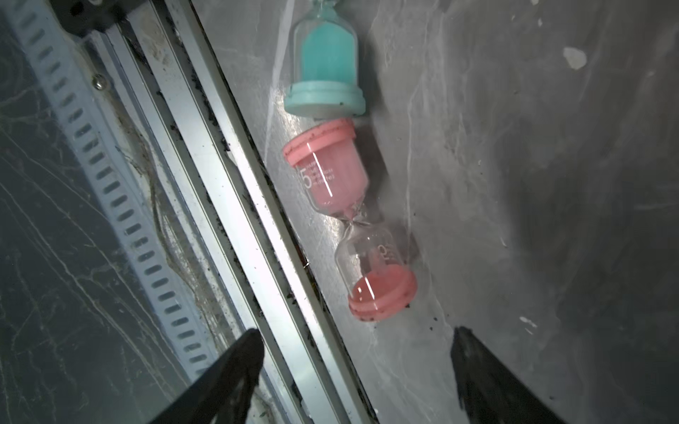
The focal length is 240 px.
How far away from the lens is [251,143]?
169mm

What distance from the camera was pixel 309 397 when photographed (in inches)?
7.31

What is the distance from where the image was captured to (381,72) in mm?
144

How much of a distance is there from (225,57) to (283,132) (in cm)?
6.0

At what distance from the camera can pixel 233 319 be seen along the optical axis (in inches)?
7.16

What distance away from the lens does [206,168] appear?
0.167m

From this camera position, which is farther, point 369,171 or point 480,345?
point 369,171

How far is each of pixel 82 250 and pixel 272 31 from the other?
218 millimetres

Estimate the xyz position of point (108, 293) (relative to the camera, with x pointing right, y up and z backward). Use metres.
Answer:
(-0.197, -0.066, -0.193)

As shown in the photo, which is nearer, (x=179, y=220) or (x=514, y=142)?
(x=514, y=142)

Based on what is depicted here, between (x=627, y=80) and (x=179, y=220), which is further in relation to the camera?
(x=179, y=220)

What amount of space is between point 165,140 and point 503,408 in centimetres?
22.4

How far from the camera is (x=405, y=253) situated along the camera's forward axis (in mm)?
160

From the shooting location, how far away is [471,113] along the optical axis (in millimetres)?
141

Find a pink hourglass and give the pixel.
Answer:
(353, 228)

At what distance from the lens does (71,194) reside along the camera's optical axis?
18.4cm

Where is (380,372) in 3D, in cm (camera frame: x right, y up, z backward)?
(2.3, -11.6, -17.7)

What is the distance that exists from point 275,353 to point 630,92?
273 millimetres

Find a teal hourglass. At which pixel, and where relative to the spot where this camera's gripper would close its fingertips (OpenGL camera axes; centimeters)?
(326, 80), offset (-1.1, 10.6, -1.7)
